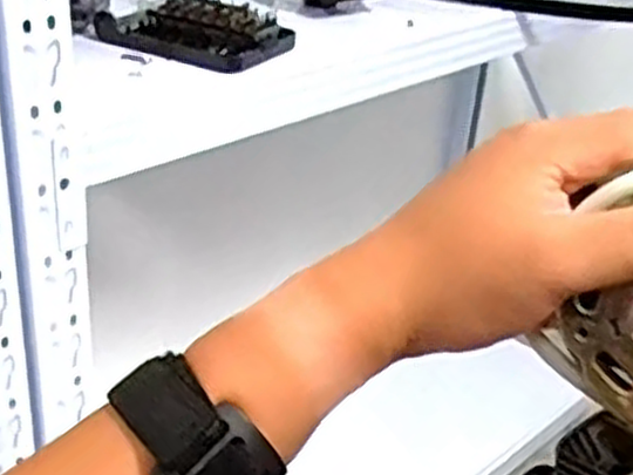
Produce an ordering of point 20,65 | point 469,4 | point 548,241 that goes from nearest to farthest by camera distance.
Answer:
point 548,241 → point 20,65 → point 469,4

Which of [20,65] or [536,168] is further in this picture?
[20,65]

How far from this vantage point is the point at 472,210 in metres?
0.30

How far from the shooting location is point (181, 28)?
0.85m

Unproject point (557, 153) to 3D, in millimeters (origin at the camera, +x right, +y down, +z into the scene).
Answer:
(79, -28, 307)

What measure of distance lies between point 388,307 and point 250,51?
544 mm

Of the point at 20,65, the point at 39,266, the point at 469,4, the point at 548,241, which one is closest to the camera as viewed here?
the point at 548,241

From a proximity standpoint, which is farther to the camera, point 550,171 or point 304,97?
point 304,97

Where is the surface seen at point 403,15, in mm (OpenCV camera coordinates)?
(91, -232, 966)

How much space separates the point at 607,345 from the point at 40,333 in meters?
0.52

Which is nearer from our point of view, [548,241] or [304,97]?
[548,241]

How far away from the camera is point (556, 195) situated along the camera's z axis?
0.979 ft

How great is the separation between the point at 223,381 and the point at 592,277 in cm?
12.0

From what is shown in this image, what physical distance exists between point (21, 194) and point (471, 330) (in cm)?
44.5

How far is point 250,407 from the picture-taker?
291 millimetres

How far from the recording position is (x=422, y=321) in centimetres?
29.7

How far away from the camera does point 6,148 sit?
0.63 m

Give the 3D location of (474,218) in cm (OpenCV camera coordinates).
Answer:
(5.1, -0.6, 29.7)

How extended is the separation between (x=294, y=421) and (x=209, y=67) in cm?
54.0

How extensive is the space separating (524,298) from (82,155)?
0.46 metres

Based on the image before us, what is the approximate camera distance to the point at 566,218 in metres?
0.29

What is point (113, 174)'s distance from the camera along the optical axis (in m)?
0.70

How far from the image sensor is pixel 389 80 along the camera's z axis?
89.9 centimetres
